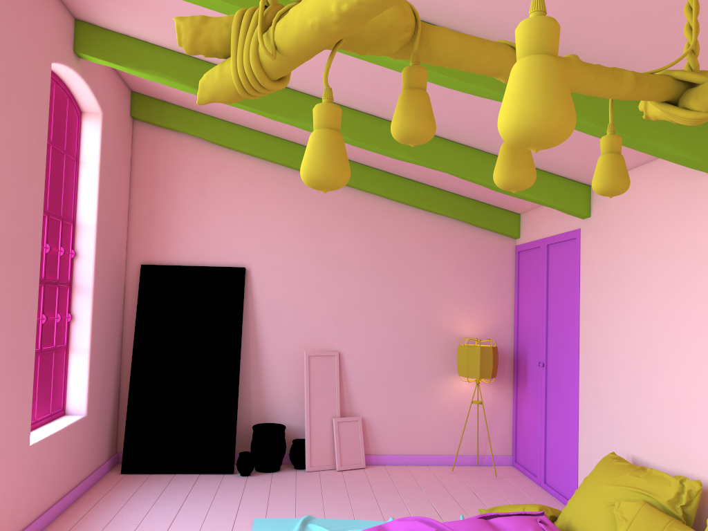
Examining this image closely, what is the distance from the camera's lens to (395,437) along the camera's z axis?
704 cm

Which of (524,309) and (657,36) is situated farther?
(524,309)

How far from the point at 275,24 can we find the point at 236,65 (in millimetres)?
149

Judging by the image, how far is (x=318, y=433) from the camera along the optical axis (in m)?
6.74

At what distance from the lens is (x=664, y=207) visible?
434 centimetres

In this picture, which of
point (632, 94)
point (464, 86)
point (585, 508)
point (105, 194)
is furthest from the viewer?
point (105, 194)

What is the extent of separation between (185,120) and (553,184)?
159 inches

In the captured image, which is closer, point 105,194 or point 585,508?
point 585,508

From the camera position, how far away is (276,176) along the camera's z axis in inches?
278

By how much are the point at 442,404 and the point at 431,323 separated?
0.94m

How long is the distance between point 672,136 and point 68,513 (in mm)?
5323

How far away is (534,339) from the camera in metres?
6.65

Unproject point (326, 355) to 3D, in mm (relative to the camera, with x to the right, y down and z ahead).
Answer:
(-309, 932, 6931)

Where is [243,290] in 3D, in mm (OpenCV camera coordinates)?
(-1242, 203, 6863)

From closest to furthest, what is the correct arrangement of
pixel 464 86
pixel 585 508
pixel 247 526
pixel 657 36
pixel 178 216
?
1. pixel 657 36
2. pixel 464 86
3. pixel 585 508
4. pixel 247 526
5. pixel 178 216

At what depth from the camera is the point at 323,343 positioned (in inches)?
276

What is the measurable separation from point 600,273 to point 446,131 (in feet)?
5.85

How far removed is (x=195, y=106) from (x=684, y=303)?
5156 millimetres

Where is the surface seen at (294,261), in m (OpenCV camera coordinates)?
(-0.69, -0.12, 7.04)

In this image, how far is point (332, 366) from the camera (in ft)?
22.8

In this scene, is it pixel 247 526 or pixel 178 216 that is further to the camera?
pixel 178 216

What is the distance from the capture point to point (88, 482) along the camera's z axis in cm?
576

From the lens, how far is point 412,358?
711 centimetres
